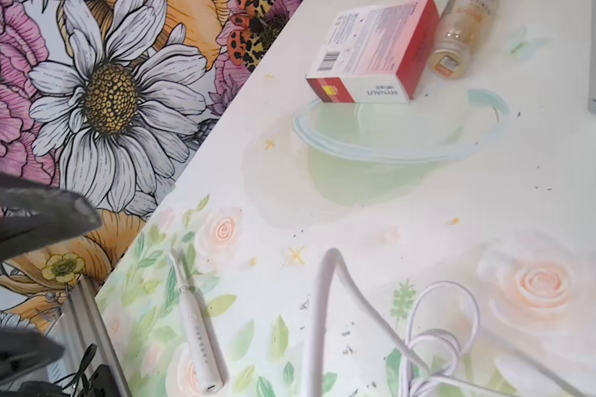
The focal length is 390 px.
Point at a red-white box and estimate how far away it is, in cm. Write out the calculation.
Pixel: (372, 57)
Edges: (372, 6), (372, 101)
Size in pixels = 101 - 6 = 95 px
True size ≈ 11.4 cm
Distance = focal length * true size / size in pixels = 390 * 11.4 / 95 = 46.8 cm
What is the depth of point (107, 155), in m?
0.635
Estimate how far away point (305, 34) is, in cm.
61.9
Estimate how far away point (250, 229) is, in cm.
51.3
